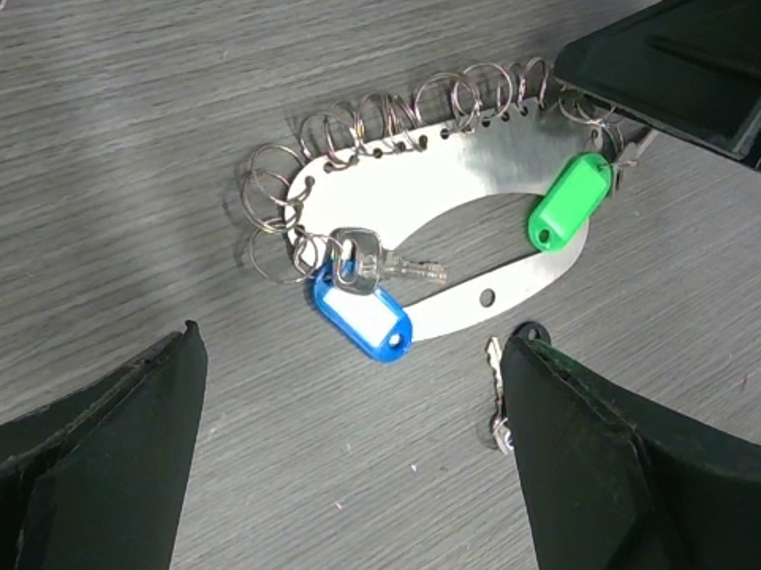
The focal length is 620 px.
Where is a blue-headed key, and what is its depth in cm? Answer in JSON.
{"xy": [363, 317], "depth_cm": 22.6}
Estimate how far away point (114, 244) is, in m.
0.193
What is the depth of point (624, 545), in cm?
8.4
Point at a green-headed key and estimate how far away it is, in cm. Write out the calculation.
Position in the image: (568, 198)
Endpoints: (533, 245), (604, 159)
Apparent span = sqrt((604 - 533)^2 + (245 - 159)^2) = 112 px
Actual span: about 5.0 cm
Distance from the camera = focal length * actual span / apparent span = 620 * 5.0 / 112 = 27.7 cm
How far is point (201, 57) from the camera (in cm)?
19.9
